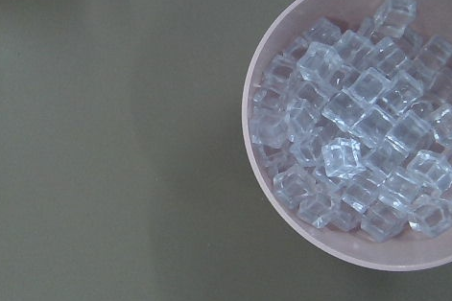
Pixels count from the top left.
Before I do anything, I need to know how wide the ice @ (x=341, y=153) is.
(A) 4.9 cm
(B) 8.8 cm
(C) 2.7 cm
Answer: C
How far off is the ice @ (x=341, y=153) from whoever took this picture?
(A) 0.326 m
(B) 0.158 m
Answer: A
